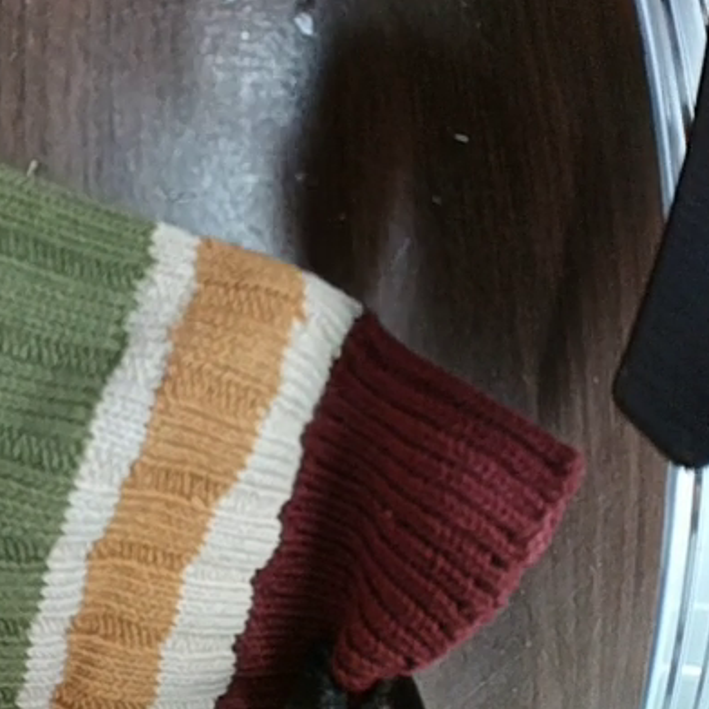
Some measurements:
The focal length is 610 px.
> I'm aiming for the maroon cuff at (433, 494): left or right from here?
right
